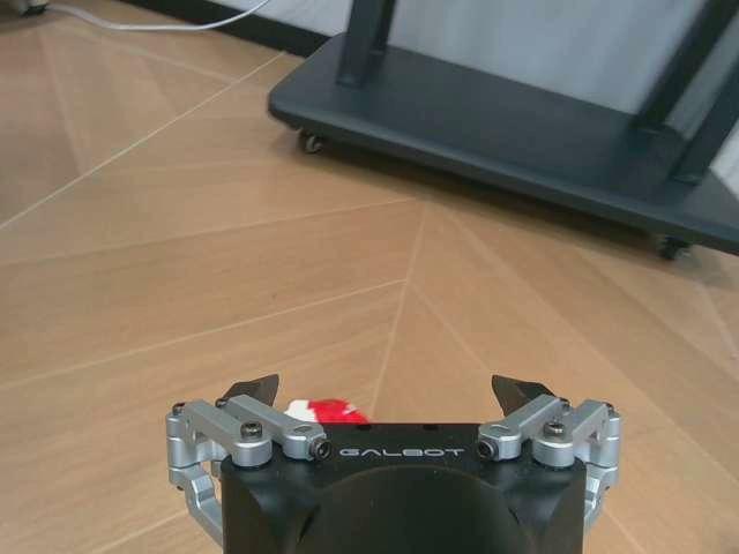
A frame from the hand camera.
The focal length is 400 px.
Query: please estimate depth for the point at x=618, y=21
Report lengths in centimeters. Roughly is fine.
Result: I'd say 64cm.
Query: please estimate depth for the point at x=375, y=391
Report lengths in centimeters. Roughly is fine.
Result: I'd say 28cm.
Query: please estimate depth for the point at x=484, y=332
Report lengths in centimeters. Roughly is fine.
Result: I'd say 34cm.
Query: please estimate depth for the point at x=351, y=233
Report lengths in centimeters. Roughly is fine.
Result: I'd say 41cm.
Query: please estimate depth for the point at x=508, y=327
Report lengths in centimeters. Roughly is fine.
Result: I'd say 35cm.
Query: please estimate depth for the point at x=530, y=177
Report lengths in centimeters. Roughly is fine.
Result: I'd say 44cm.
